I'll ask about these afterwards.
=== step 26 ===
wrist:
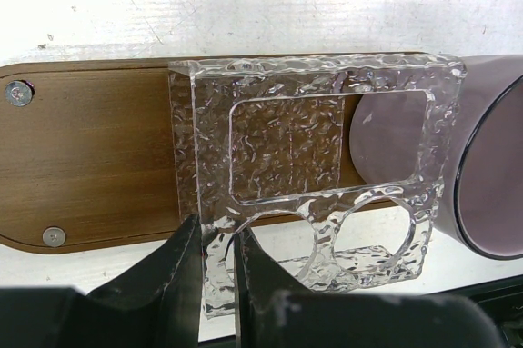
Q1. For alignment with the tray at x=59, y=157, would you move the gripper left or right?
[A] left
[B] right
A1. A

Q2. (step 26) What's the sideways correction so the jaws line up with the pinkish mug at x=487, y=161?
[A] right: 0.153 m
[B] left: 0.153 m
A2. A

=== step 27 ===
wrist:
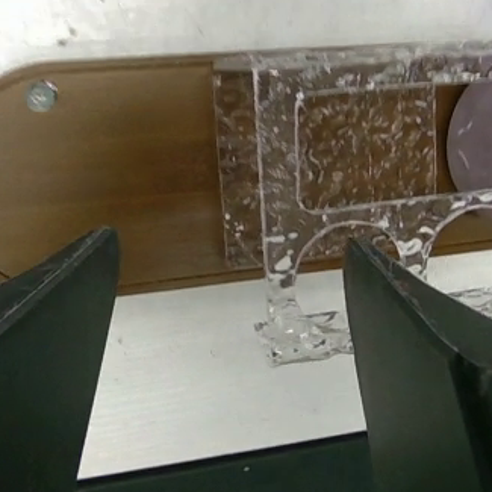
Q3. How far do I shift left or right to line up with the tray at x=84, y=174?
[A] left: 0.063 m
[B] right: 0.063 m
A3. A

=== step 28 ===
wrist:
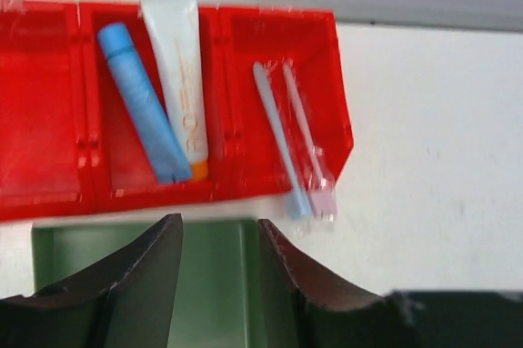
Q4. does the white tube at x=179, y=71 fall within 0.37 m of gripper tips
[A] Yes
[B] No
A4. A

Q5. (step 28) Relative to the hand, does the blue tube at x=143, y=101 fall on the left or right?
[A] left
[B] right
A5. A

